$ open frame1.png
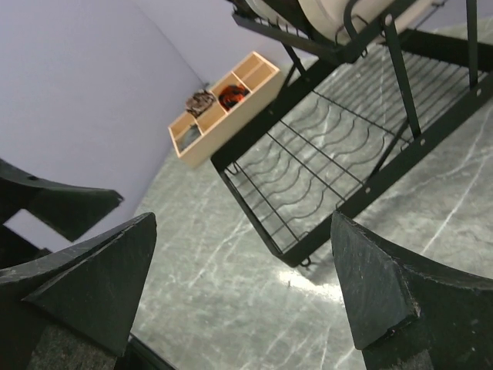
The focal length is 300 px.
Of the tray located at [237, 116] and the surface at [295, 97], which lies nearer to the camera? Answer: The surface at [295, 97] is the nearer one.
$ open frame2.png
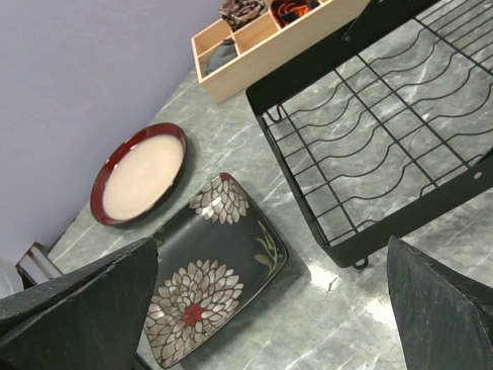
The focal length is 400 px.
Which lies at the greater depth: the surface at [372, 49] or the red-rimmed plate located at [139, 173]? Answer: The red-rimmed plate located at [139, 173], I'd say.
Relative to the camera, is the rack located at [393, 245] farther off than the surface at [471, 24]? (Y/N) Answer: N.
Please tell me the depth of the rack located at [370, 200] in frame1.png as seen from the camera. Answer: That's 417 mm.
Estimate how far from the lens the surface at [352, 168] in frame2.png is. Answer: Roughly 464 mm.
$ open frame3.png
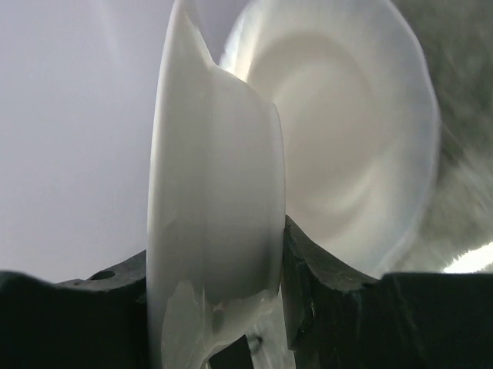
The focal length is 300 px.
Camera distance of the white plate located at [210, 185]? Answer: 94 mm, roughly.
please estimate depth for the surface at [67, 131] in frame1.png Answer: I'd estimate 712 mm.
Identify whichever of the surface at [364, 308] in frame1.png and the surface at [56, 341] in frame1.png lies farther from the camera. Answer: The surface at [364, 308] in frame1.png, it's more distant.
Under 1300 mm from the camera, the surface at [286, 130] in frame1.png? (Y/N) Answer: Y.
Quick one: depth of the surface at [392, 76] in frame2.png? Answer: I'd say 510 mm.
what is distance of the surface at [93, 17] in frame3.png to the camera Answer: Its depth is about 218 mm.
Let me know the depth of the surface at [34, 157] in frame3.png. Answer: Looks like 275 mm.
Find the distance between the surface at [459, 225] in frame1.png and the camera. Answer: Close to 369 mm.
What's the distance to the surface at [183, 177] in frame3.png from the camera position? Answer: Close to 81 mm.
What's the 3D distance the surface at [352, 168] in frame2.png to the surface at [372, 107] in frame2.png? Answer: That's roughly 91 mm.
